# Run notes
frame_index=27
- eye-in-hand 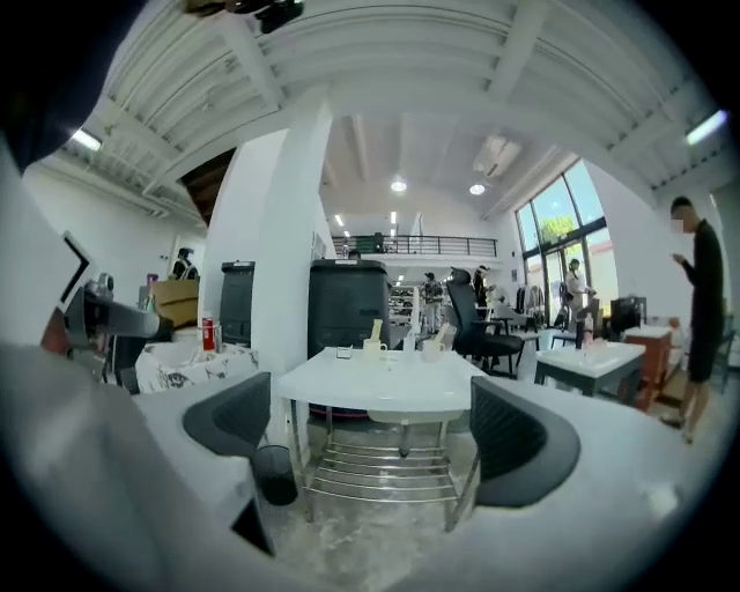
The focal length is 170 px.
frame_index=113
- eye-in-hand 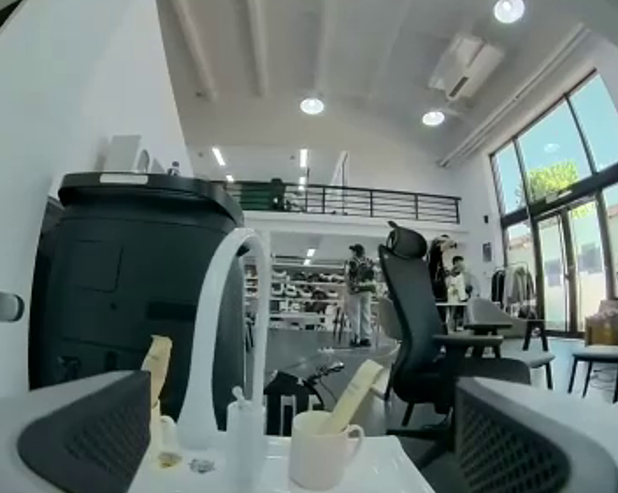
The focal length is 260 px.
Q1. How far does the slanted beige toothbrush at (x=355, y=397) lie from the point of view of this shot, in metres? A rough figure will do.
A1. 0.35

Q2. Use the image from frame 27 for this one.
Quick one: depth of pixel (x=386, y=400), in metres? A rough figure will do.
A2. 0.43

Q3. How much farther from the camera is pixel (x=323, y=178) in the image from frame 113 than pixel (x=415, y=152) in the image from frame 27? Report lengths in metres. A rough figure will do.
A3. 1.90

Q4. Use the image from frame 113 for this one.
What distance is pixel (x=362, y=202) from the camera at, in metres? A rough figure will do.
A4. 6.22

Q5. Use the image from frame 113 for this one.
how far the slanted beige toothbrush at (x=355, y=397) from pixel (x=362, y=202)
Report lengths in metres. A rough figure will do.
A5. 6.12

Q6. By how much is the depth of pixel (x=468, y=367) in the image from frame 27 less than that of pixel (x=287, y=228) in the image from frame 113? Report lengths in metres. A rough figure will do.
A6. 5.25

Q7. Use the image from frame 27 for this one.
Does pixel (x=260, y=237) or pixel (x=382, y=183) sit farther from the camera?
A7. pixel (x=382, y=183)

